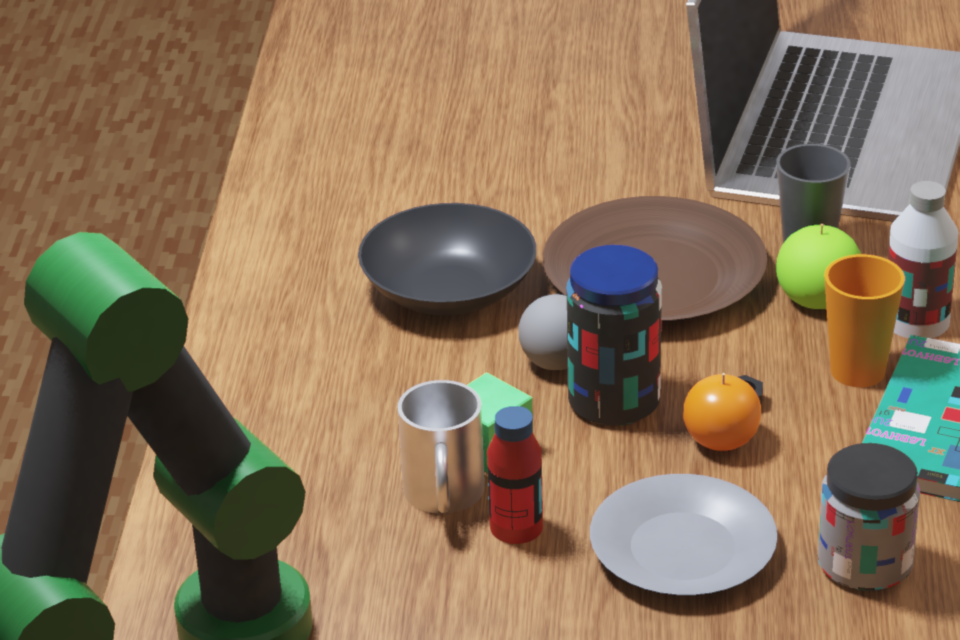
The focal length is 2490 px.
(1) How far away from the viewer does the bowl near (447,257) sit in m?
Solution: 2.34 meters.
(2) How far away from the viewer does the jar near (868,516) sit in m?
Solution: 1.90 meters.
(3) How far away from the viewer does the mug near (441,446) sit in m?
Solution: 1.99 meters.
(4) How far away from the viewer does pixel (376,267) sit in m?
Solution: 2.30 meters.
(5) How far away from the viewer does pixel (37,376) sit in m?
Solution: 3.67 meters.
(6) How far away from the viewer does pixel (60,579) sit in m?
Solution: 1.66 meters.
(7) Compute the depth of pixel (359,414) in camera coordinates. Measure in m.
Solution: 2.15 meters.
